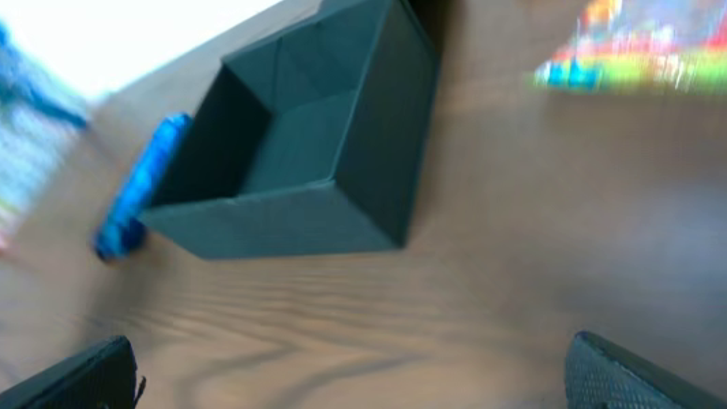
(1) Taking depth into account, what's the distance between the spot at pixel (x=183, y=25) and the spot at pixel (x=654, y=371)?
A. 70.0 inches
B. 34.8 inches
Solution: B
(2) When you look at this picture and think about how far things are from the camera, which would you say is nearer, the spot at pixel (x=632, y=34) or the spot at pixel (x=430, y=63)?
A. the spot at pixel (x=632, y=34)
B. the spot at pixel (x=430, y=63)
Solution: A
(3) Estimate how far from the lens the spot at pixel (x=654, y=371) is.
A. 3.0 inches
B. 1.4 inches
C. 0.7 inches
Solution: A
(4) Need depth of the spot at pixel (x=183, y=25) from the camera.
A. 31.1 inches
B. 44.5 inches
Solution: A
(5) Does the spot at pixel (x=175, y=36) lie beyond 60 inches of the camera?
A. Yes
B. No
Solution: B
